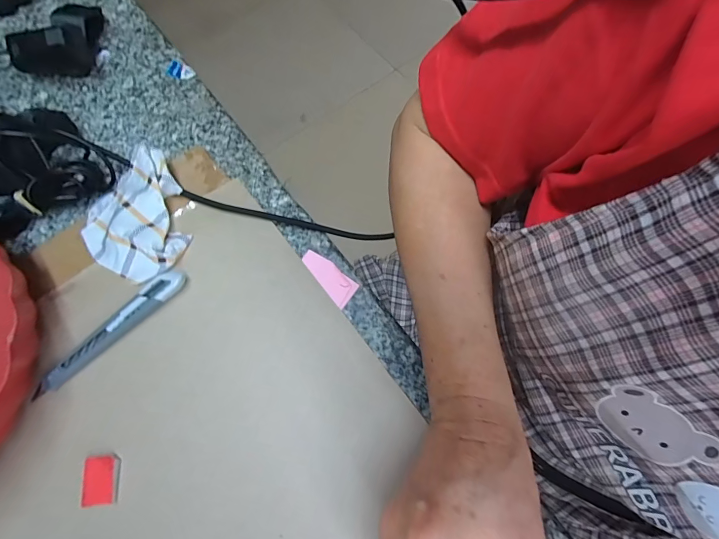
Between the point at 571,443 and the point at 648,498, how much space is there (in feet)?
0.136

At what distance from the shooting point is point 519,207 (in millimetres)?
275

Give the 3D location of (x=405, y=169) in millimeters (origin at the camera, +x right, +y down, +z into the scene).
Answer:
(34, -74, 260)

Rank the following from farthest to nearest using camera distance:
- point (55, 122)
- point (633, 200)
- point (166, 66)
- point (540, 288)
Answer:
1. point (166, 66)
2. point (55, 122)
3. point (540, 288)
4. point (633, 200)

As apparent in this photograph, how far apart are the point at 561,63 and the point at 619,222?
0.239 feet

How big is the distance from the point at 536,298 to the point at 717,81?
11.6 centimetres

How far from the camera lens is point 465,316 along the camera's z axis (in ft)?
0.724

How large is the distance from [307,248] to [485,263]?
0.464 feet

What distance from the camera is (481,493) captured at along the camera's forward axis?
16.9 centimetres

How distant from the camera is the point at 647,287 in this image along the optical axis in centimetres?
15.4

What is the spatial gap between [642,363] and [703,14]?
13.5 centimetres

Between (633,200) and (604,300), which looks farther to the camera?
(604,300)

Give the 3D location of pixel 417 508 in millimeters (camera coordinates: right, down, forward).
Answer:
(27, 112, 167)

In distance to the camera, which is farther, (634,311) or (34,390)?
(34,390)

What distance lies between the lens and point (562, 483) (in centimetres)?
29.0

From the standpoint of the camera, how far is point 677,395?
161 millimetres

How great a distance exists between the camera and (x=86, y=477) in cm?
23.6

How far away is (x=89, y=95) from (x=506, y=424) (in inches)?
18.24

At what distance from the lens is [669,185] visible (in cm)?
13.7

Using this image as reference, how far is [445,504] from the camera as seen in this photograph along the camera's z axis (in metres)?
0.166

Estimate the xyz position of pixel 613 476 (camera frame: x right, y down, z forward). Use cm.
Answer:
(14.8, 12.1, 20.7)

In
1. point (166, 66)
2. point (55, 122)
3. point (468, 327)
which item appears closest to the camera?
point (468, 327)

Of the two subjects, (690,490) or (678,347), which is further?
(690,490)
